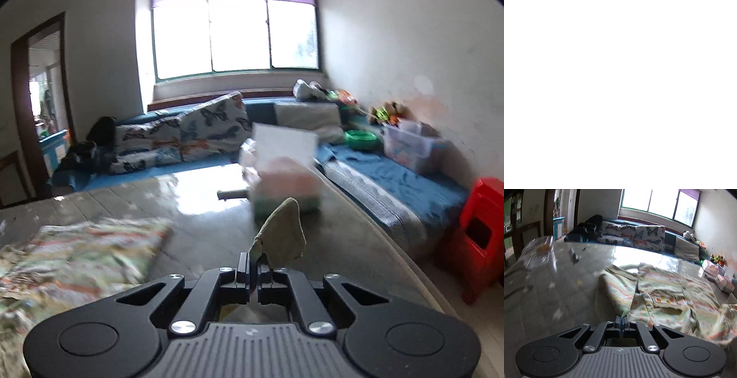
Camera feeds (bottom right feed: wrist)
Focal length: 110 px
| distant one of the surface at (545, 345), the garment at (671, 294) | the garment at (671, 294) |
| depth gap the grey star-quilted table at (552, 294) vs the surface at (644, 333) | 13.7 centimetres |
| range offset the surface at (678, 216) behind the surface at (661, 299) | 182.4 centimetres |
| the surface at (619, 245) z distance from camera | 155.0 centimetres |
